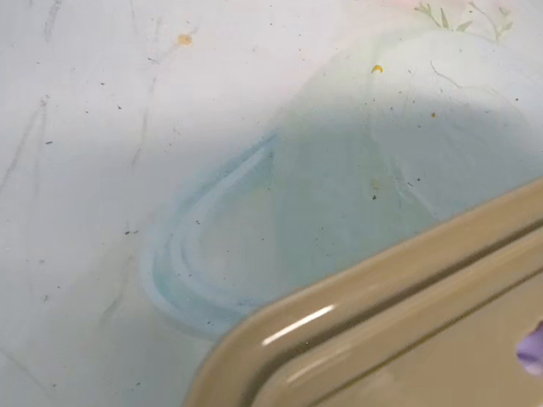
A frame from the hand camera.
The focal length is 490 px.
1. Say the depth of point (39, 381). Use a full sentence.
Point (39, 381) is at a depth of 15.5 centimeters.
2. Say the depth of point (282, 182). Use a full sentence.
Point (282, 182) is at a depth of 19.3 centimeters.
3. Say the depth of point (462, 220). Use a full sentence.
Point (462, 220) is at a depth of 9.5 centimeters.
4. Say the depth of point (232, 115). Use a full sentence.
Point (232, 115) is at a depth of 20.3 centimeters.
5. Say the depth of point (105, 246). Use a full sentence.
Point (105, 246) is at a depth of 17.5 centimeters.
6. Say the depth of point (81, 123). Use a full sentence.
Point (81, 123) is at a depth of 19.3 centimeters.
